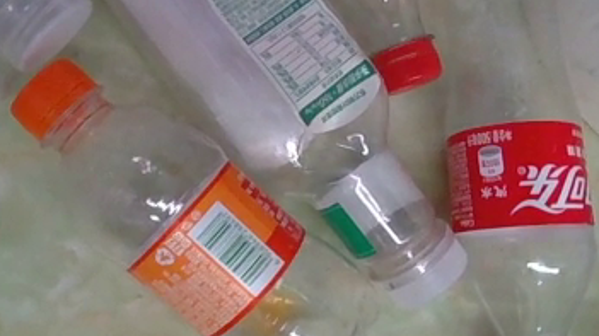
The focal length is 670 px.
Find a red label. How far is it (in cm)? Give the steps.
Location: (514, 173)
Opposite edges: (450, 179), (586, 171)
Span in the image = √((586 − 450)² + (179 − 171)²) = 136 px
True span ≈ 5.8 cm
Depth = focal length × true span ÷ span in the image = 670 × 5.8 ÷ 136 = 28.6 cm
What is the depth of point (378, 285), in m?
0.286
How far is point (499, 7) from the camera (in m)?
0.328
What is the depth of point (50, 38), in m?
0.246
